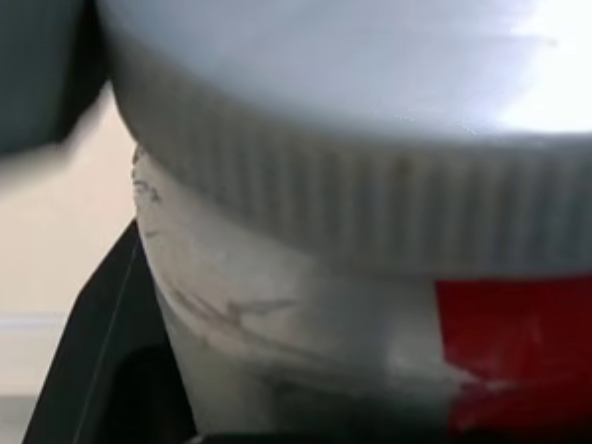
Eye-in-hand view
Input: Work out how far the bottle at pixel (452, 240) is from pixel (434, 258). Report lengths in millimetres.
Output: It comes to 2 millimetres.
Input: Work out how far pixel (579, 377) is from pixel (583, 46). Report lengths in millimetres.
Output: It comes to 26 millimetres.
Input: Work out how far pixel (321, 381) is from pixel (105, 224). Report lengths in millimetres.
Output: It comes to 261 millimetres.
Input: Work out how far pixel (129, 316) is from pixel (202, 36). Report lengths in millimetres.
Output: It comes to 40 millimetres.
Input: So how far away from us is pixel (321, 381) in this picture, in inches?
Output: The depth is 2.6 inches.
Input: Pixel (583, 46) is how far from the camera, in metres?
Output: It's roughly 0.056 metres from the lens.
